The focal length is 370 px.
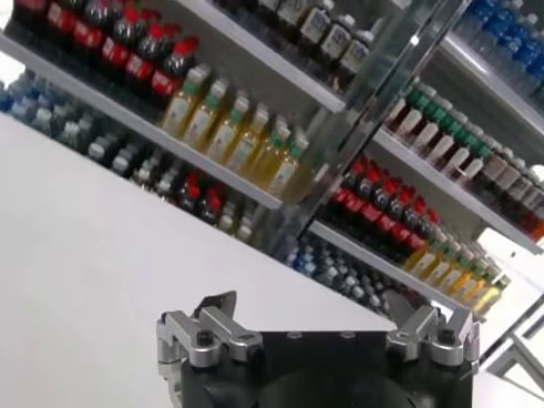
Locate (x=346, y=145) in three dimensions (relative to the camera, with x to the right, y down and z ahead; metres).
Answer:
(0.211, -0.164, 1.030)

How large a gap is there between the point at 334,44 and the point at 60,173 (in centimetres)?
85.9

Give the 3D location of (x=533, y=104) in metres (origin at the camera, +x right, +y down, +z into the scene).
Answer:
(0.908, -0.344, 1.216)

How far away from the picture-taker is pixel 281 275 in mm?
604

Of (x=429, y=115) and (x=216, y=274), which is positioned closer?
(x=216, y=274)

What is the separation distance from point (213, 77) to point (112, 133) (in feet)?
1.280

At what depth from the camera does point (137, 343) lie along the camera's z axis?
1.111 feet

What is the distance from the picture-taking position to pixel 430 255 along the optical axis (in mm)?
1303

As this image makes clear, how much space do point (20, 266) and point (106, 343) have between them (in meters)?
0.106

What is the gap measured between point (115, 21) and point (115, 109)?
0.738 ft

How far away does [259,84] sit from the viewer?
134.6 cm

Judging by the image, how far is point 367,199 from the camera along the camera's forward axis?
122.7 cm

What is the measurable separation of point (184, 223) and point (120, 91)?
0.666 metres

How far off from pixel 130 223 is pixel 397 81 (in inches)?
31.66

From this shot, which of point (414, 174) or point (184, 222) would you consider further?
point (414, 174)

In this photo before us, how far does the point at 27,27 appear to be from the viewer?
3.200 ft

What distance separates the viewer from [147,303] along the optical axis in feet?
1.267

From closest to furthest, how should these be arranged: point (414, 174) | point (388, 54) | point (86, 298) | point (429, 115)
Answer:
point (86, 298)
point (388, 54)
point (429, 115)
point (414, 174)

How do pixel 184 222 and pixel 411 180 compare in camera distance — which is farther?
pixel 411 180

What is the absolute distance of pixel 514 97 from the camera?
1.144 meters

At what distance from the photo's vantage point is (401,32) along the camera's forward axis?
99.3cm

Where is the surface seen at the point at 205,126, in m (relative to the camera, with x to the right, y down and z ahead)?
(-0.193, -0.225, 1.087)

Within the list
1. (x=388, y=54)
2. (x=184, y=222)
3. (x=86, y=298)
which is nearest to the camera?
(x=86, y=298)
